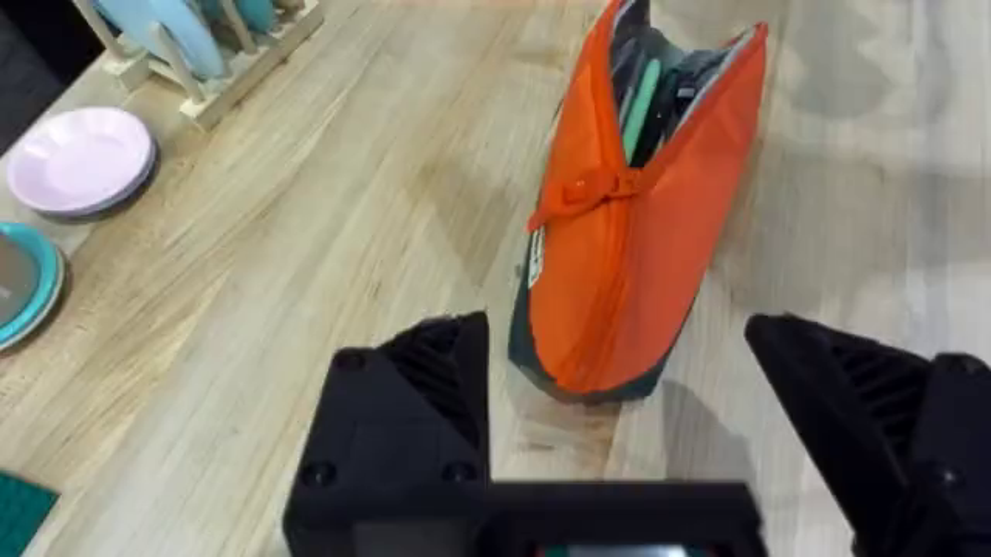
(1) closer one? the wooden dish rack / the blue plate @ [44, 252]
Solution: the blue plate
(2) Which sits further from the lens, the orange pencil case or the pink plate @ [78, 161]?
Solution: the pink plate
